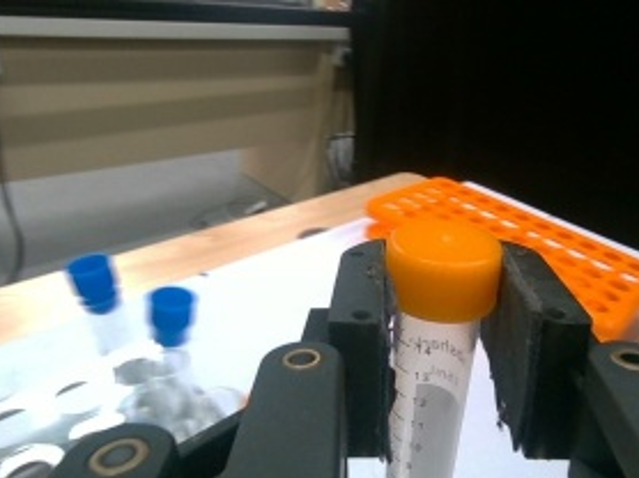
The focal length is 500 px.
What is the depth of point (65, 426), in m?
0.186
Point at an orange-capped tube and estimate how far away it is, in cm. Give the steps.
Pixel: (442, 253)
Edges: (389, 271), (499, 271)
Size in pixels = 499 - 389 = 110 px
Real size: about 2.2 cm
Depth = focal length * real size / size in pixels = 500 * 2.2 / 110 = 10.0 cm
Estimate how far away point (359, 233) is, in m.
0.512
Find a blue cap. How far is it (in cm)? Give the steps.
Pixel: (171, 299)
Edges: (172, 288), (172, 345)
Size in pixels = 345 - 288 = 57 px
Real size: about 2.1 cm
Depth = focal length * real size / size in pixels = 500 * 2.1 / 57 = 18.4 cm
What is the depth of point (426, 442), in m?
0.117
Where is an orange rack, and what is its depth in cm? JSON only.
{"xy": [610, 281], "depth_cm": 39.0}
